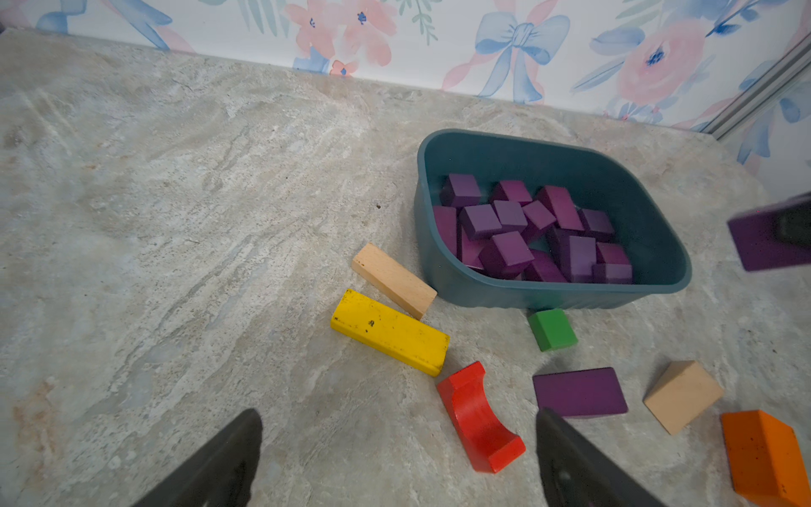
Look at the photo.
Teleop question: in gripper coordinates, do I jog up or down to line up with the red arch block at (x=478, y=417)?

Down.

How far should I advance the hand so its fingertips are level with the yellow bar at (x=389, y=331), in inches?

4.2 in.

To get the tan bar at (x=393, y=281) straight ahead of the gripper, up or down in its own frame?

Down.

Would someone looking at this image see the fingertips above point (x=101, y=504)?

Yes.

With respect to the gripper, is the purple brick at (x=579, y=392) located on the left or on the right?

Right.

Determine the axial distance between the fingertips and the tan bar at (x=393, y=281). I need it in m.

0.141 m.

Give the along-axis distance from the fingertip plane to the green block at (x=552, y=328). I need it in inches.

5.1 in.

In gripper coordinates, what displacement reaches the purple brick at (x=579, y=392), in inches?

Right by 5.2 in, down by 3.5 in and forward by 3.3 in.

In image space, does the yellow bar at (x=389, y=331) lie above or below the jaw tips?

Above.

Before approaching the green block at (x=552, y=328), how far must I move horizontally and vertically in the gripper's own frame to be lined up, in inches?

Right by 5.2 in and down by 2.9 in.

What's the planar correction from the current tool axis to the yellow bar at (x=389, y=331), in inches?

Left by 0.3 in and down by 2.2 in.

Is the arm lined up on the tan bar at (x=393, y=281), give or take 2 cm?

No.

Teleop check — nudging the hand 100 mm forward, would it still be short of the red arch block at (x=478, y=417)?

No.

